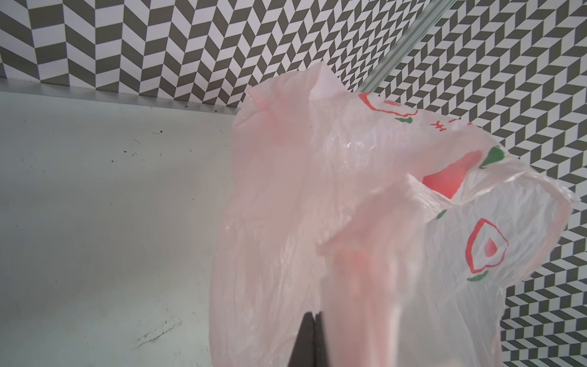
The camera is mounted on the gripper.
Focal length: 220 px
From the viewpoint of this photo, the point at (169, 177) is 31 cm away.
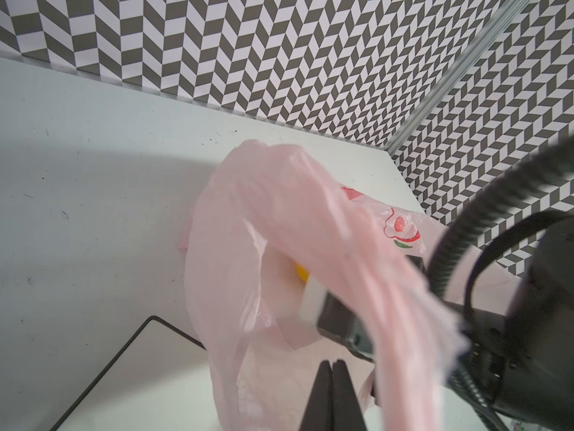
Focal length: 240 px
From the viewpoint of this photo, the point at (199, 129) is 43 cm away.
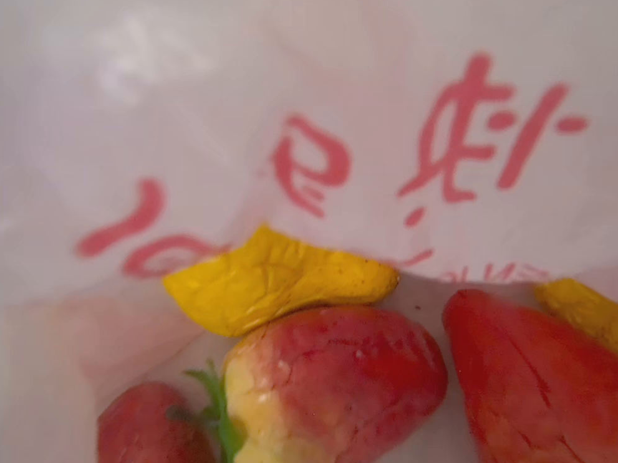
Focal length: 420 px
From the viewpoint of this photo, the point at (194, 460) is 12 cm away.
